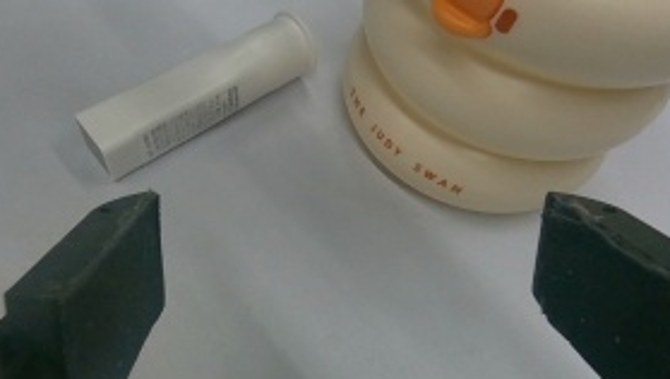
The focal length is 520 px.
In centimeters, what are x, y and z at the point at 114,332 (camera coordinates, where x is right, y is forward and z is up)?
(-3.3, 7.5, -2.1)

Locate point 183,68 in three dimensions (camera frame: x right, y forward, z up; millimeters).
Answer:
(-52, 176, 42)

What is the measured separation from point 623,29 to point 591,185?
10.7 cm

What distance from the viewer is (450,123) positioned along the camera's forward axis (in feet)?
0.510

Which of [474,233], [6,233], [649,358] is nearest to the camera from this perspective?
[649,358]

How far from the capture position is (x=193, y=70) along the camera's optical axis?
176 millimetres

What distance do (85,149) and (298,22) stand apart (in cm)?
9.0

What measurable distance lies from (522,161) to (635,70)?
0.044 metres

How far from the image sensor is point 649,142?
0.233 meters

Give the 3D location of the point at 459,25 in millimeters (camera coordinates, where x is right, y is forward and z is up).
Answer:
(30, 127, 39)

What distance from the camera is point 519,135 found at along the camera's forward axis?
14.9 cm

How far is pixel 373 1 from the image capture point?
16.4 cm

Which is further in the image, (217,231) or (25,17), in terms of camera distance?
(25,17)

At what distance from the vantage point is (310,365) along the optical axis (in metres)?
0.153

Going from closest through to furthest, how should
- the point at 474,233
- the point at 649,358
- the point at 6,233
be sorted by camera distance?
1. the point at 649,358
2. the point at 6,233
3. the point at 474,233

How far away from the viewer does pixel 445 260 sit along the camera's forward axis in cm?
18.2

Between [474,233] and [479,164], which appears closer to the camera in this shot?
[479,164]

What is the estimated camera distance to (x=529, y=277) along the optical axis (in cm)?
18.5

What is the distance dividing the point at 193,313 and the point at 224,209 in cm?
3.7

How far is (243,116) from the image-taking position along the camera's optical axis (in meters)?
0.198

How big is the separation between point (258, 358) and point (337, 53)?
0.134 m

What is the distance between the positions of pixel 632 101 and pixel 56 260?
14.3 cm

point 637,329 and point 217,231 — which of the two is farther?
point 217,231
